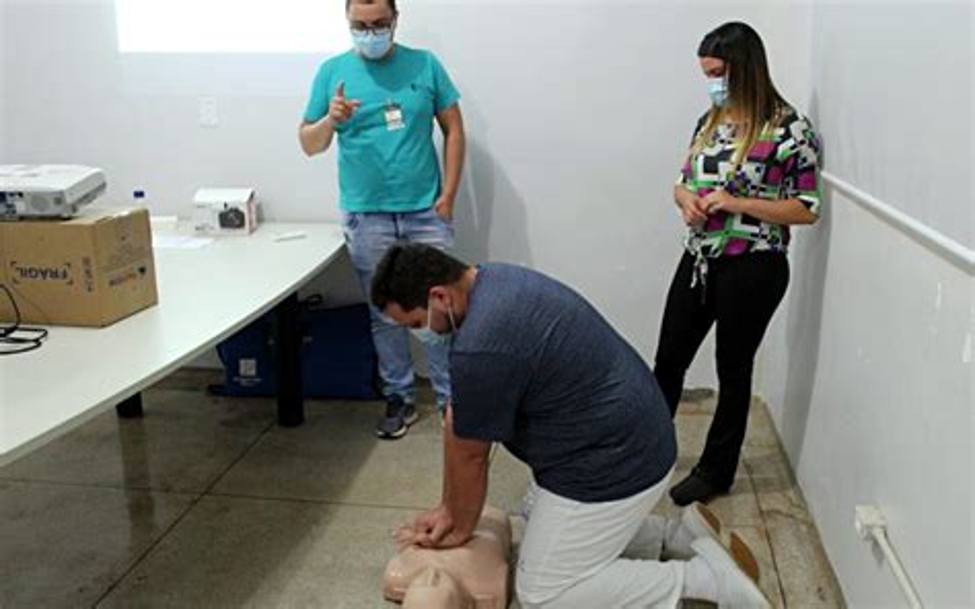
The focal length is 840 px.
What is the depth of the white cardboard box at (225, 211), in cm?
325.2
